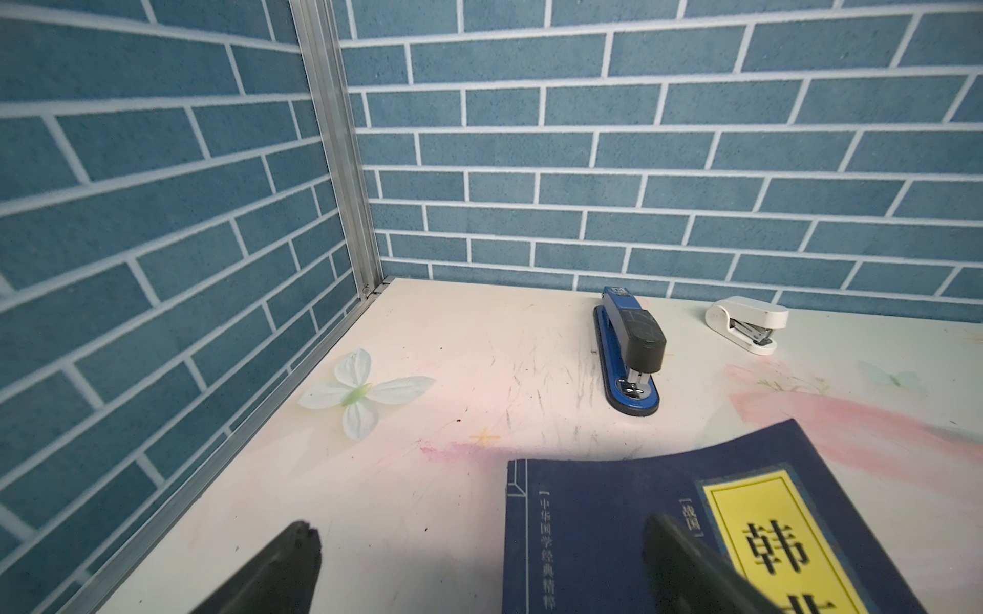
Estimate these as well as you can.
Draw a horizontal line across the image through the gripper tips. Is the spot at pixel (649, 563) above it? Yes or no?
No.
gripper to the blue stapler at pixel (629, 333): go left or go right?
Right.
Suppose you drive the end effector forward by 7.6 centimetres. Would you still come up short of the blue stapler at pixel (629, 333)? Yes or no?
Yes.
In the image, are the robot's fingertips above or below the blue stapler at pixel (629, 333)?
Below.
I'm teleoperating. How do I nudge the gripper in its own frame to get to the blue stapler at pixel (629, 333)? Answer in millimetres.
115 millimetres to the right, 36 millimetres down, 172 millimetres forward.
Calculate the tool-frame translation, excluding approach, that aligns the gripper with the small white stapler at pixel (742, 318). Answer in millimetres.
256 millimetres to the right, 56 millimetres down.
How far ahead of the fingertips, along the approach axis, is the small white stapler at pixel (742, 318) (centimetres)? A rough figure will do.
About 24 centimetres.
